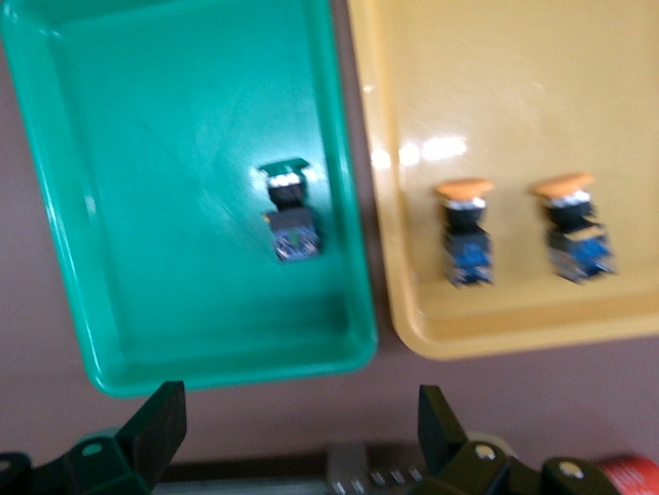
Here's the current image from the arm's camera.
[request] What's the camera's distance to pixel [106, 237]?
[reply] I'd estimate 34.9 centimetres.
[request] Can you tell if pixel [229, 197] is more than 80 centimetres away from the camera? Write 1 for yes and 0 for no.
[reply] 0
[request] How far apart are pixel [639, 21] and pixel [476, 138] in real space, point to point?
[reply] Around 14.3 centimetres, point to point.
